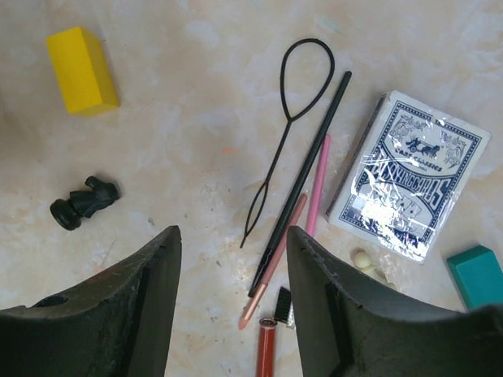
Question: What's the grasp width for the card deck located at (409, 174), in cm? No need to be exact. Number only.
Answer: 7

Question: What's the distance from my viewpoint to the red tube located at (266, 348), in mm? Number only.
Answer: 241

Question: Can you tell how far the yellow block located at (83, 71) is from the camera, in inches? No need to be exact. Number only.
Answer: 9

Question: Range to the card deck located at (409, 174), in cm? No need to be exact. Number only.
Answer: 21

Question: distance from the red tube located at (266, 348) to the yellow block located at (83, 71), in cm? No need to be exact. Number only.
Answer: 22

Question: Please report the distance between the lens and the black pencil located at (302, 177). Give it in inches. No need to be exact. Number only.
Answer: 9

